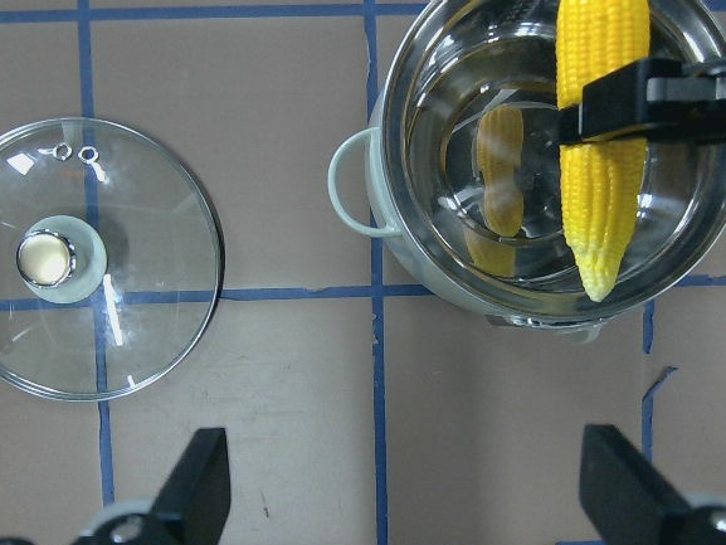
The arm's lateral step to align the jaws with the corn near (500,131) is 3.3 in right.
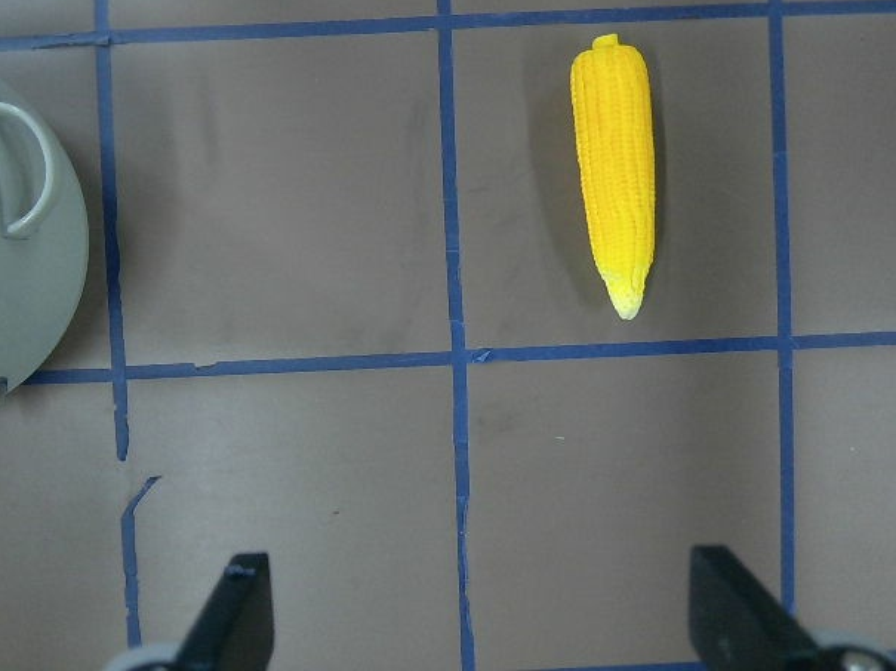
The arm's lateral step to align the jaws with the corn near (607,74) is 4.1 in right.
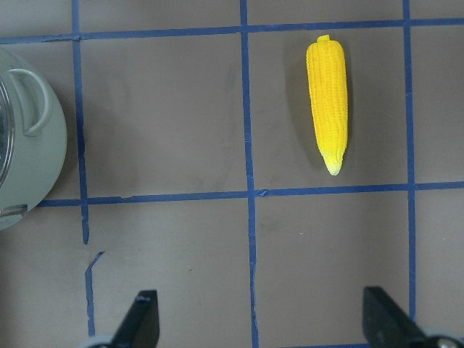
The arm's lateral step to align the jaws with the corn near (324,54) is 4.1 in right.
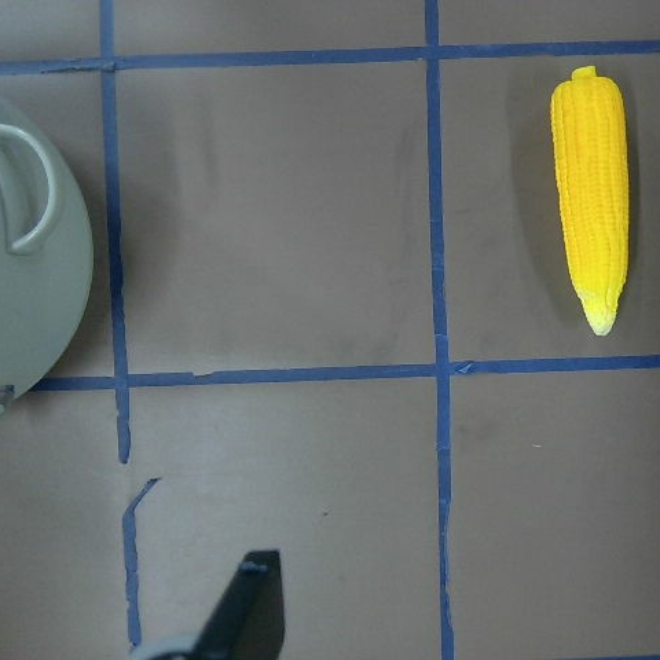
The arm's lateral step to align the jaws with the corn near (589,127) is 3.8 in right.
